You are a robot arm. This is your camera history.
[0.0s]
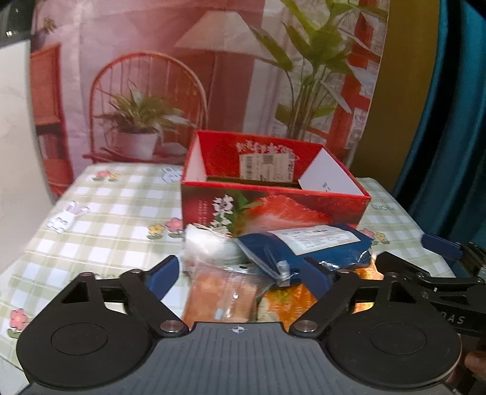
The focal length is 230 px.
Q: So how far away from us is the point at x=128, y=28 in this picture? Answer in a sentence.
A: Along the camera's viewing axis, the point at x=128, y=28 is 0.428m out.
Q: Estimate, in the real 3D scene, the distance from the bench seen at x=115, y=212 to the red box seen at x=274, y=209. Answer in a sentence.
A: The estimated distance from the red box seen at x=274, y=209 to the bench seen at x=115, y=212 is 0.299m.
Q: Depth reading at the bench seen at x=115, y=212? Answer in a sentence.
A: Along the camera's viewing axis, the bench seen at x=115, y=212 is 0.397m out.
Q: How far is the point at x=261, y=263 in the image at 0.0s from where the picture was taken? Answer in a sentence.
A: The image puts the point at x=261, y=263 in the image at 0.0s at a depth of 0.255m.
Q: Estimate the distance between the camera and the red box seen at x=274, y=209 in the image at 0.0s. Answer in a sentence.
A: Along the camera's viewing axis, the red box seen at x=274, y=209 in the image at 0.0s is 0.320m out.
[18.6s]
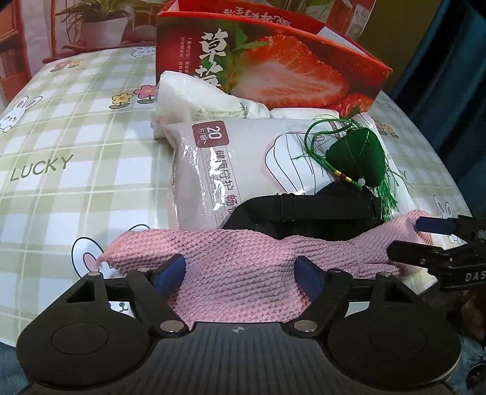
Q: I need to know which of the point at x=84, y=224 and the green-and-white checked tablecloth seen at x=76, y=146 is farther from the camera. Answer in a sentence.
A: In terms of distance to the camera, between the point at x=84, y=224 and the green-and-white checked tablecloth seen at x=76, y=146 the larger belongs to the green-and-white checked tablecloth seen at x=76, y=146.
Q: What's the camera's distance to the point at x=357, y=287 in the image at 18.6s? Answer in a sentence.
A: The estimated depth of the point at x=357, y=287 in the image at 18.6s from the camera is 0.082m.
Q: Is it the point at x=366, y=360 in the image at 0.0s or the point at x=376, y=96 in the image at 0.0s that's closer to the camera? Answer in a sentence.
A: Depth-wise, of the point at x=366, y=360 in the image at 0.0s and the point at x=376, y=96 in the image at 0.0s, the nearer is the point at x=366, y=360 in the image at 0.0s.
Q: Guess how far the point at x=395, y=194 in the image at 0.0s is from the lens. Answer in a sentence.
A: The distance from the camera to the point at x=395, y=194 in the image at 0.0s is 0.766m.
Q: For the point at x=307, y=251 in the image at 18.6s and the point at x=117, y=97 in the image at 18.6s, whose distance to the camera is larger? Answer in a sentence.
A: Of the point at x=307, y=251 in the image at 18.6s and the point at x=117, y=97 in the image at 18.6s, the one with the larger depth is the point at x=117, y=97 in the image at 18.6s.
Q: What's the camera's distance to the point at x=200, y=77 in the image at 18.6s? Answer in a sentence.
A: The point at x=200, y=77 in the image at 18.6s has a depth from the camera of 0.216m.
